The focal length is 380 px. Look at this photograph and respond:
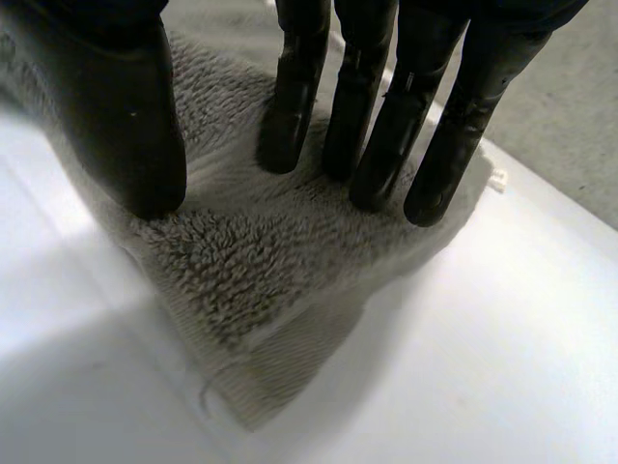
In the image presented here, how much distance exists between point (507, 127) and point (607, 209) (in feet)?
0.53

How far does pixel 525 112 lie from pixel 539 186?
101 mm

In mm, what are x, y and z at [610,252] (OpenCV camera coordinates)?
(334, 26, 412)

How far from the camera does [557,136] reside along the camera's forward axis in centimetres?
48.4

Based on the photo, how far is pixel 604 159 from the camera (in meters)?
0.46

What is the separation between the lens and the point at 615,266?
15.31 inches

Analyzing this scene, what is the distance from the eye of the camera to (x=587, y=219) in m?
0.46

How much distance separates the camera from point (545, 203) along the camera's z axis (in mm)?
441

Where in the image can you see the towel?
[252, 272]

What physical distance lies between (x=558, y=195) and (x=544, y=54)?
6.98 inches

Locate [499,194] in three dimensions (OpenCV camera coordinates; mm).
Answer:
(208, -36, 406)

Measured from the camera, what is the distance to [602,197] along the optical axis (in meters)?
0.47

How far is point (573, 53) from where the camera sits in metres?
0.45

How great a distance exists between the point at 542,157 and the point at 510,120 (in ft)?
0.21

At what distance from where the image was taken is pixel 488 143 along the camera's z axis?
521mm
